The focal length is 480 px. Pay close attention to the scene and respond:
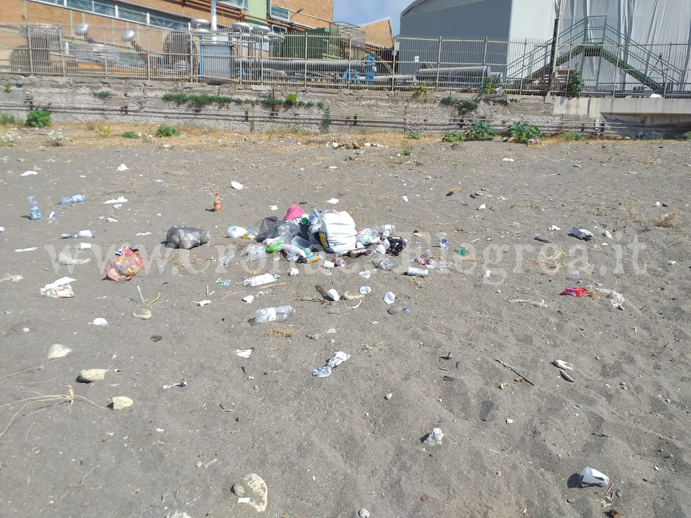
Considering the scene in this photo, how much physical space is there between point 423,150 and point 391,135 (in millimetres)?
1777

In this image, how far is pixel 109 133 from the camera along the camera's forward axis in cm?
1109

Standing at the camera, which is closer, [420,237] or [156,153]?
[420,237]

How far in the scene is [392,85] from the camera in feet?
37.8

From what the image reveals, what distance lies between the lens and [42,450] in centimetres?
245

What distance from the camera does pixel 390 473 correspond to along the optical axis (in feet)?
8.25

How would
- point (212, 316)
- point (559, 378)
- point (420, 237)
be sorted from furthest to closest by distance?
point (420, 237), point (212, 316), point (559, 378)

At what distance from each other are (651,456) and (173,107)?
12205mm

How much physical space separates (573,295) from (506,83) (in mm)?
8565

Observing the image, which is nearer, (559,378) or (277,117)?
(559,378)

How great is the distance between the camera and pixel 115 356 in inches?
128

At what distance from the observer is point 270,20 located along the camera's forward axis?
22.8m

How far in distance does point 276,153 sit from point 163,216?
153 inches

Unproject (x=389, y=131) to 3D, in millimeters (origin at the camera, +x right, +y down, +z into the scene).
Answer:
(1042, -3013, 11406)

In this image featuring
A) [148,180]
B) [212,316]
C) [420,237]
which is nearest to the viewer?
[212,316]

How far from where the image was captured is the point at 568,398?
10.1ft

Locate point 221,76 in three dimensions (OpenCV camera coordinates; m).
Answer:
(-3.17, -4.67, 12.38)

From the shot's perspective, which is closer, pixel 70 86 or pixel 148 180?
pixel 148 180

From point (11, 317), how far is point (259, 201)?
3.63m

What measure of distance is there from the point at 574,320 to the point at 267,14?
74.9 feet

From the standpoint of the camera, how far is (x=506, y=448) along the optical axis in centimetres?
268

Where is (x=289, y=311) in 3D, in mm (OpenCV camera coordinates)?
(-453, 425, 3930)

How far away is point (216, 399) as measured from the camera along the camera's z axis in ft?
9.68
